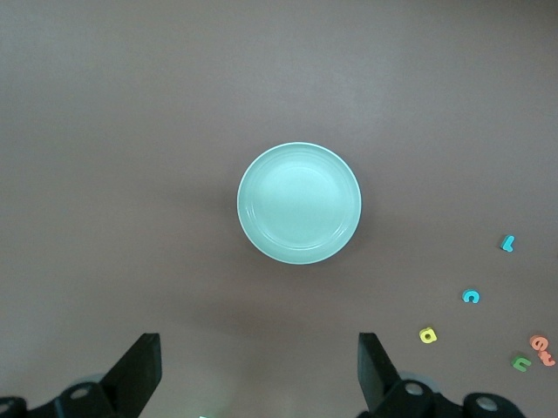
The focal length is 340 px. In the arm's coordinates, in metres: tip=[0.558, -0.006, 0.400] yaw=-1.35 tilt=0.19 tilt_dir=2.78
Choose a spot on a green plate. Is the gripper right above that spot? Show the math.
Green plate: at (299, 192)
Going straight down, the gripper lands at: (300, 192)
Gap right in the picture ≈ -0.002 m
Gap up in the picture ≈ -0.001 m
Picture right, in the arm's axes = (cos(yaw), sin(yaw)) = (cos(-1.35), sin(-1.35)) = (0.219, -0.976)
Picture up, in the arm's axes = (-sin(yaw), cos(yaw)) = (0.976, 0.219)
Move = gap right × picture right + gap up × picture up = -0.002 × (0.219, -0.976) + (-0.001) × (0.976, 0.219) = (-0.001, 0.002) m
Goal = tip + move = (0.558, -0.006) + (-0.001, 0.002) = (0.557, -0.004) m
Length of the move = √((-0.001)² + 0.002²) = 0.002 m
Lined up (within 0.02 m)? 0.002 < 0.02, so yes
